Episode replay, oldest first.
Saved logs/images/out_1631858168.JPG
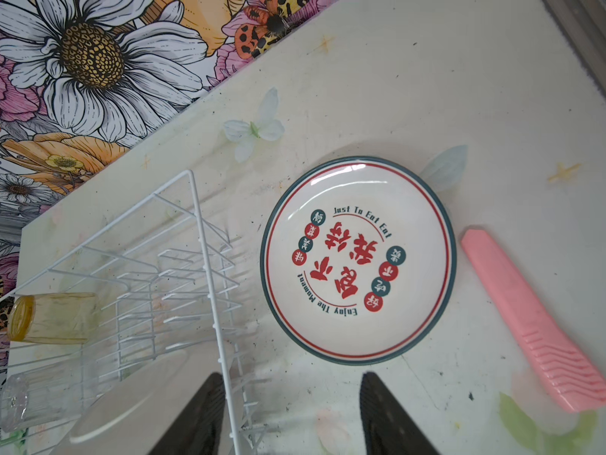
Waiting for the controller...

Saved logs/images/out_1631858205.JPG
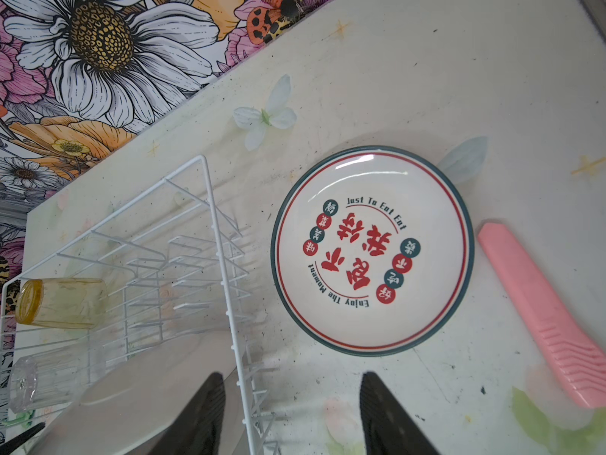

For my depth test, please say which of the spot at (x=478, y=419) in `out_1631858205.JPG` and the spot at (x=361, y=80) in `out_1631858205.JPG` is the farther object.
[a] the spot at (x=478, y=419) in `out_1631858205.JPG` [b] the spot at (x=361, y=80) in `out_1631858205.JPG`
[b]
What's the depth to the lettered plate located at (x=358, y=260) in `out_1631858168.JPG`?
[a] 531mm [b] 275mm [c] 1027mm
[b]
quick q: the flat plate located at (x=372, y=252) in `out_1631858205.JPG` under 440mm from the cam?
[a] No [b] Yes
[b]
